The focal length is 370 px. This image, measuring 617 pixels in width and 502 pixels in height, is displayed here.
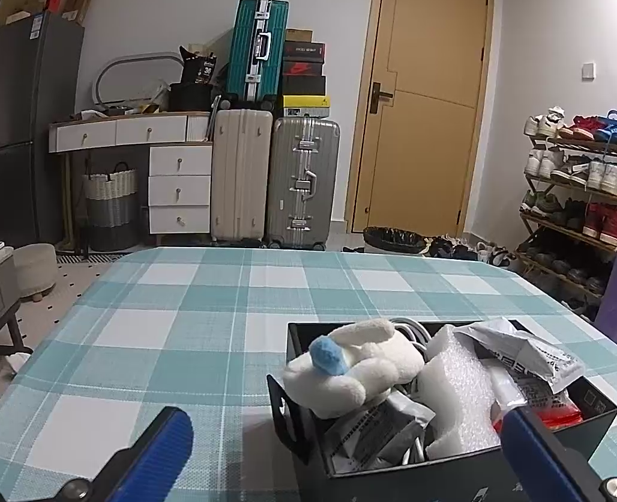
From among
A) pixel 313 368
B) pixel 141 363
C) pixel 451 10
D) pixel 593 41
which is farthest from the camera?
pixel 451 10

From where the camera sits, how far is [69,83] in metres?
1.795

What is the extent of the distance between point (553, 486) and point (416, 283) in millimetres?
463

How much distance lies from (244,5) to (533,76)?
5.756 ft

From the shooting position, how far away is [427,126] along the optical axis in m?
2.358

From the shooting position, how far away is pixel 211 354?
0.996 ft

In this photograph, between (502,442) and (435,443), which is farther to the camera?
(435,443)

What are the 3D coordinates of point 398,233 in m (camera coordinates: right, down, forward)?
(0.366, -0.075, 1.484)

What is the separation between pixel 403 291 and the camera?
18.91 inches

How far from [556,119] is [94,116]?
2.332 meters

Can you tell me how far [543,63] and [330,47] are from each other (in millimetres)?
1334

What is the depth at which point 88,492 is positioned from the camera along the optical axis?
0.198 feet

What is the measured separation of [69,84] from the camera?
180.1 centimetres

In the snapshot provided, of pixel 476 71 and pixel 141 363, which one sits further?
pixel 476 71

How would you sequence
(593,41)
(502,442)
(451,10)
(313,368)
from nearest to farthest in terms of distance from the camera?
(502,442)
(313,368)
(593,41)
(451,10)

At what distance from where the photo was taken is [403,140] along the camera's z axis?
2.375 metres

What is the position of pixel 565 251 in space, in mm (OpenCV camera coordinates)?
(1230, -39, 1474)

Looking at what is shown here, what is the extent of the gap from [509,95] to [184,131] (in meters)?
2.070

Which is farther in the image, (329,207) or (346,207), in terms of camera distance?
(346,207)

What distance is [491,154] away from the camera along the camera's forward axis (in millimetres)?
2370

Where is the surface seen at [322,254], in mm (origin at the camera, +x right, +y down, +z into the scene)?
(23, 6, 605)

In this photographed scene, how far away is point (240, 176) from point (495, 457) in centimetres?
184.9

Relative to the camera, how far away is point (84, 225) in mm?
1882
